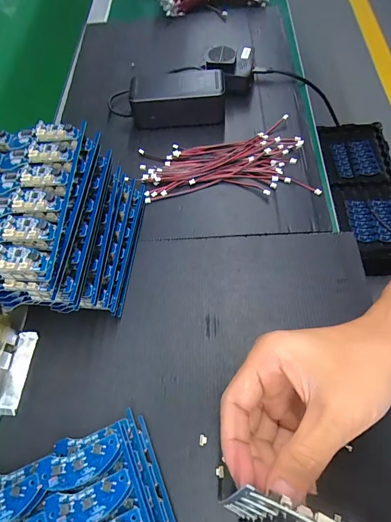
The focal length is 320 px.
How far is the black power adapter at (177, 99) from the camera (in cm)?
45.6
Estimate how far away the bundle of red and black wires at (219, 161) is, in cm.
41.8
